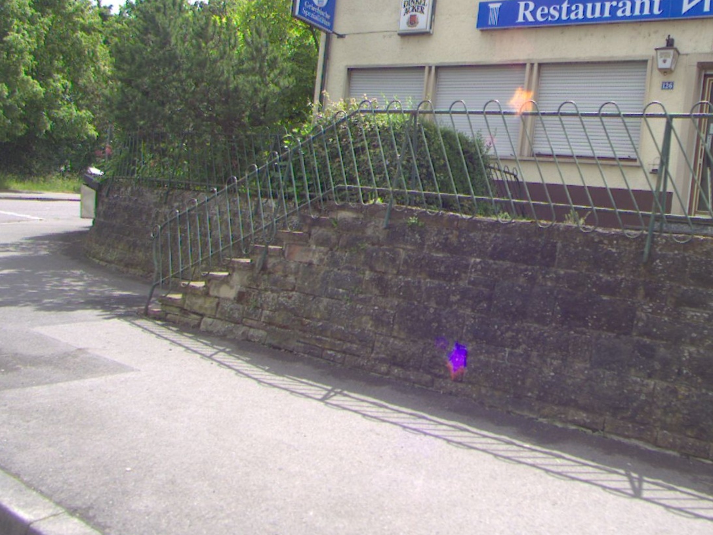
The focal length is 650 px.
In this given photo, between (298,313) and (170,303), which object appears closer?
(298,313)

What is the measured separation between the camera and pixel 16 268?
10034mm

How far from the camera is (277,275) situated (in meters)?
6.63

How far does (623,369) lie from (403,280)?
207 centimetres

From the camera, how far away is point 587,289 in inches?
183

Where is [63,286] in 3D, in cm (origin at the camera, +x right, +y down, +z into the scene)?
(-363, 22, 893)

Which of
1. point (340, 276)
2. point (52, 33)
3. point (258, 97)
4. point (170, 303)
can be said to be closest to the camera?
point (340, 276)

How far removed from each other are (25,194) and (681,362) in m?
26.3

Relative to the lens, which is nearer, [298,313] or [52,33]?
[298,313]

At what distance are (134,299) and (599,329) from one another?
5967 mm

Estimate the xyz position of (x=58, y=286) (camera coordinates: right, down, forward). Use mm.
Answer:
(-3690, 216, 8929)

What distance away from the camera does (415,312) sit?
5515 millimetres

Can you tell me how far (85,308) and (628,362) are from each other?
585 cm

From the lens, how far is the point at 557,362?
4.73 m

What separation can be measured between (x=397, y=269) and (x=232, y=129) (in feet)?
16.3

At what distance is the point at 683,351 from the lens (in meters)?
4.19

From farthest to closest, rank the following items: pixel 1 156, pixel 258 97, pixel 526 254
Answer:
pixel 1 156 → pixel 258 97 → pixel 526 254

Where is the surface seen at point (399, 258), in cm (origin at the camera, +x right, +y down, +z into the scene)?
(39, -7, 574)

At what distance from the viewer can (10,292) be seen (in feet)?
27.4

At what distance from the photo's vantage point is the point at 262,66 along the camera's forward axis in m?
8.93

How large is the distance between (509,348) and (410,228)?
1435 millimetres

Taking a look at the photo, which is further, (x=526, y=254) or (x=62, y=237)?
(x=62, y=237)

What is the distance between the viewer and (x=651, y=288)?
4349mm
